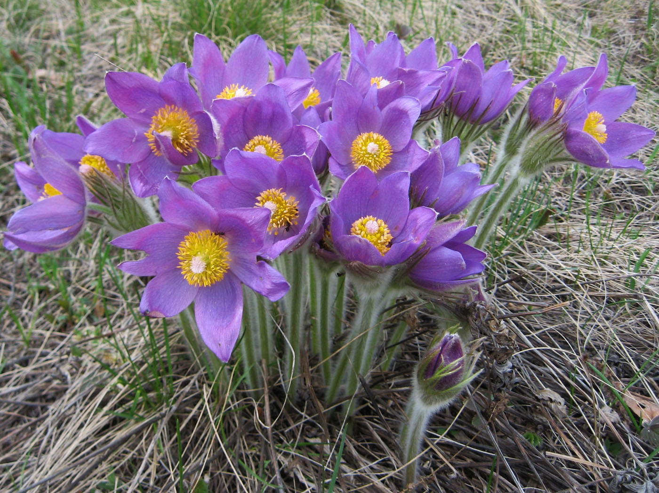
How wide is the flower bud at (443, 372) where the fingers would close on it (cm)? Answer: Around 1.8cm
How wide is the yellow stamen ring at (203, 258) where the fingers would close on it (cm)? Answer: Around 1.8cm
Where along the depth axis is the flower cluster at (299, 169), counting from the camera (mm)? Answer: Around 225mm
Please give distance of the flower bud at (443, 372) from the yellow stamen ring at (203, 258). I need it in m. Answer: Around 0.086m
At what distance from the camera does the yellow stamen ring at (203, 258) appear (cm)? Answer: Around 23.1cm
